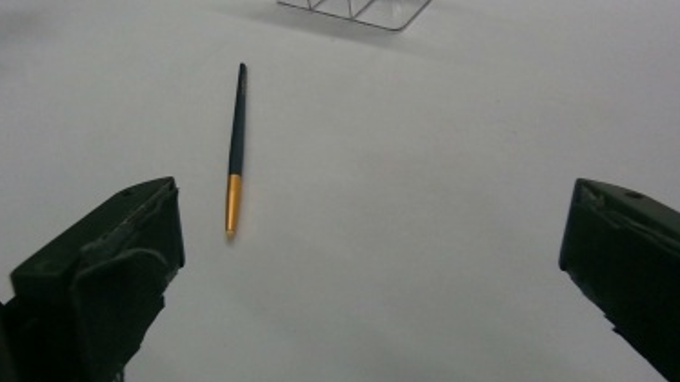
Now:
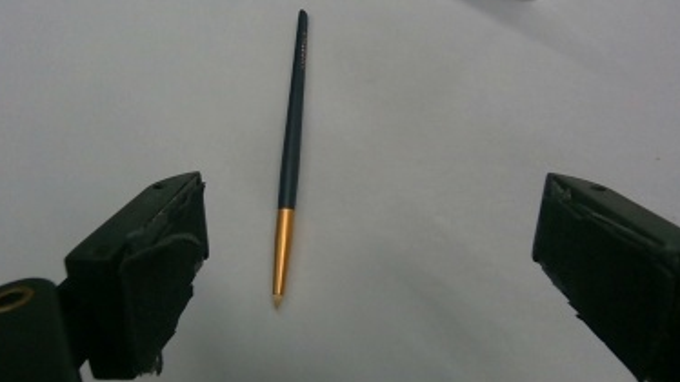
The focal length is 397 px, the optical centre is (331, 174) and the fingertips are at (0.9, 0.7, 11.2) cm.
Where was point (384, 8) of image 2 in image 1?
[300, 53]
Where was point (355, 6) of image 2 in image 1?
[280, 56]
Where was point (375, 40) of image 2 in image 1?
[295, 72]
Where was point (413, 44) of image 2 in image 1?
[322, 69]
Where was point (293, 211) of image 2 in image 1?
[240, 177]
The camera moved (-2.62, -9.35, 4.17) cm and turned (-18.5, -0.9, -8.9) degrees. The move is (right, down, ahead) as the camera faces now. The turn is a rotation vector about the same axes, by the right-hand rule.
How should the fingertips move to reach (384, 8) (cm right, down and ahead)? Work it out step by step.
In image 1: (300, 53)
Lens distortion: small
With the camera's turn undone = (300, 53) rotated by (18.5, 0.9, 8.9) degrees = (335, -112)
Disparity in y = -112 − 8 = -120 px
Pixels from centre = -112 − 174 = -286 px
Depth = (focal length × move down − pixels from centre × move ahead) ÷ disparity = (397 × (-9.35) − (-286) × 4.17) ÷ (-120) = (-3711.95 − (-1192.62)) ÷ (-120) = -2519.33 ÷ (-120) = 21.0 cm
Right of the camera = (x − centre x) × depth ÷ focal length = (384 − 331) × 21.0 ÷ 397 = 2.8 cm
Down from the camera = (y − centre y) × depth ÷ focal length = (8 − 174) × 21.0 ÷ 397 = -8.8 cm
From the fingertips = (right, down, depth) − fingertips = (2.8, -8.8, 21.0) − (0.9, 0.7, 11.2) = (1.9, -9.5, 9.8) cm
Between the fingers? no
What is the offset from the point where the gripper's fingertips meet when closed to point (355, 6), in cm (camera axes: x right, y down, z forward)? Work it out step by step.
In image 1: (280, 56)
Lens distortion: small
With the camera's turn undone = (280, 56) rotated by (18.5, 0.9, 8.9) degrees = (311, -111)
Disparity in y = -111 − 6 = -117 px
Pixels from centre = -111 − 174 = -285 px
Depth = (focal length × move down − pixels from centre × move ahead) ÷ disparity = (397 × (-9.35) − (-285) × 4.17) ÷ (-117) = (-3711.95 − (-1188.45)) ÷ (-117) = -2523.5 ÷ (-117) = 21.6 cm
Right of the camera = (x − centre x) × depth ÷ focal length = (355 − 331) × 21.6 ÷ 397 = 1.3 cm
Down from the camera = (y − centre y) × depth ÷ focal length = (6 − 174) × 21.6 ÷ 397 = -9.1 cm
From the fingertips = (right, down, depth) − fingertips = (1.3, -9.1, 21.6) − (0.9, 0.7, 11.2) = (0.4, -9.8, 10.4) cm
Between the fingers? no
